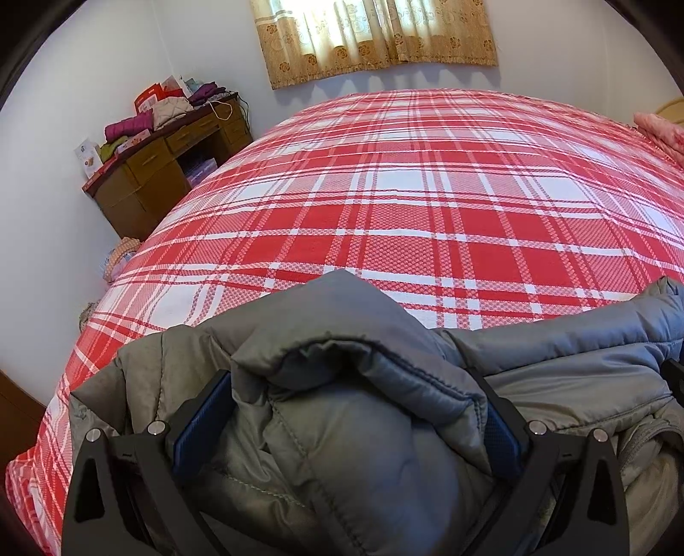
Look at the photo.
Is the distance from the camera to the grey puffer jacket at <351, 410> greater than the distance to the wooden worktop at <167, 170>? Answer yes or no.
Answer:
No
